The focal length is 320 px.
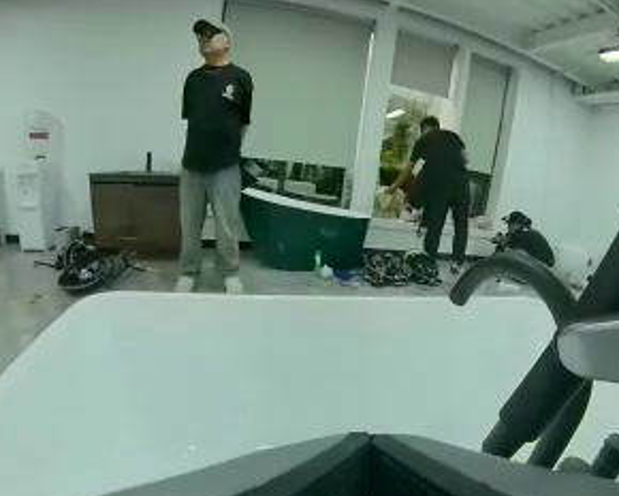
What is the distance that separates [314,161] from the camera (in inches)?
131.78

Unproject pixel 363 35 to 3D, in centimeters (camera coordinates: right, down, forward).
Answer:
(49.2, -220.7, 302.7)

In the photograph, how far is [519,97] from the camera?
320.1 cm

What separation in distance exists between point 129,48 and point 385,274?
3.108 metres

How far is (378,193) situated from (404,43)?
162.7 cm

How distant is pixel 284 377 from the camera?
31.77 inches

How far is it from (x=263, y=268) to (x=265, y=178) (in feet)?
3.473

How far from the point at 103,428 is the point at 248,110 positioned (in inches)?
71.38

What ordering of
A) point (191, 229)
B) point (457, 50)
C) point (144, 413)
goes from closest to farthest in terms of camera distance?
point (144, 413) < point (191, 229) < point (457, 50)

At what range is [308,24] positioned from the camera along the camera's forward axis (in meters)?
2.936

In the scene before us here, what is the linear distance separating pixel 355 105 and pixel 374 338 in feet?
9.700

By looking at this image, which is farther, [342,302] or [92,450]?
[342,302]

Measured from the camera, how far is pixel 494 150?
3.443m

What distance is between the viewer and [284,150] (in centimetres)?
326.3

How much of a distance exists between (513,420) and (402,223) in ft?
11.182

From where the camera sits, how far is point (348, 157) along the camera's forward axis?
3383mm

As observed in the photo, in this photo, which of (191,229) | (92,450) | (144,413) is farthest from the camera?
(191,229)

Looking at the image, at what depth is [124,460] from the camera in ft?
2.024

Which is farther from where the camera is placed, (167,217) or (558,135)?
(558,135)

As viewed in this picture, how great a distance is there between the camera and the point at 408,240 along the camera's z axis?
3445 millimetres

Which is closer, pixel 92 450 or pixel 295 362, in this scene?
pixel 92 450

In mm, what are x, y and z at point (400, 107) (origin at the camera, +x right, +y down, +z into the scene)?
(930, -1518, 3254)

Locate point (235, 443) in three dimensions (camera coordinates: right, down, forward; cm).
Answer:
(-20.9, 50.9, 76.7)
